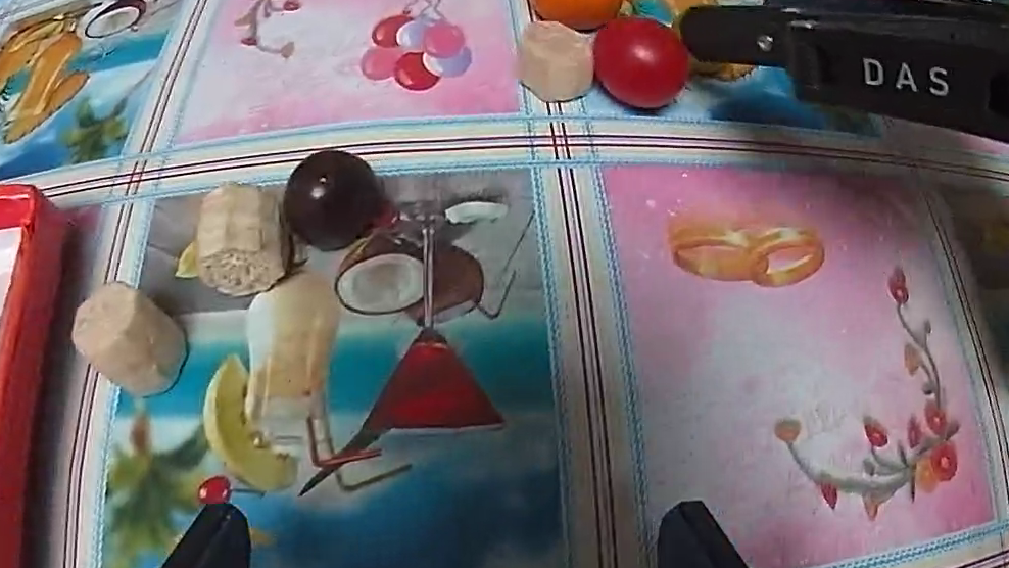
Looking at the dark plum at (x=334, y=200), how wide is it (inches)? 1 in
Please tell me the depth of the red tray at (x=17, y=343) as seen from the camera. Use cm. 14 cm
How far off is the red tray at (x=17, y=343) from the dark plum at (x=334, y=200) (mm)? 94 mm
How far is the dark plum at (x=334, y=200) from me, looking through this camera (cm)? 16 cm
